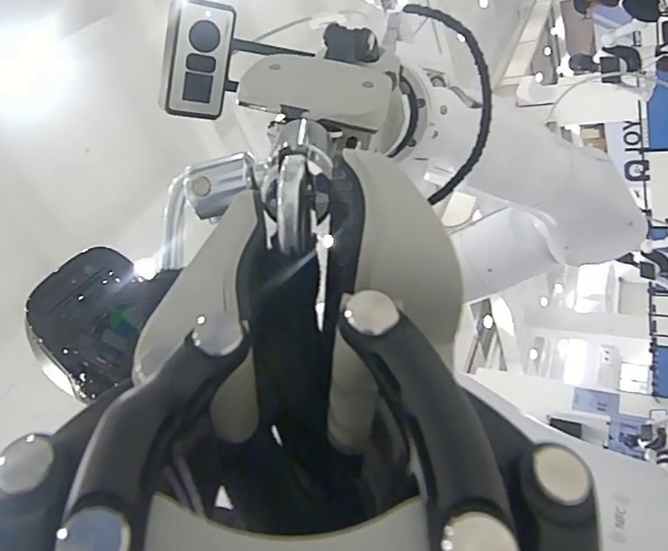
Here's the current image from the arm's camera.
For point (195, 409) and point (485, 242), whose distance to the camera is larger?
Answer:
Point (485, 242) is deeper.
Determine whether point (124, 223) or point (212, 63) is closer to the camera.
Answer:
That's point (212, 63).
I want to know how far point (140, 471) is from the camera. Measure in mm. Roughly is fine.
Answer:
70 mm.
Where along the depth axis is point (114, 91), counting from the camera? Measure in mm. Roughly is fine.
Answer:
3531 mm, roughly.
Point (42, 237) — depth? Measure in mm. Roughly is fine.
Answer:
3328 mm or so.
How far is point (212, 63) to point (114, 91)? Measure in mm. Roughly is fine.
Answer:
3789 mm or so.
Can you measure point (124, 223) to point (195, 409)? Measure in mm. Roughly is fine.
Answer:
Roughly 4043 mm in a straight line.
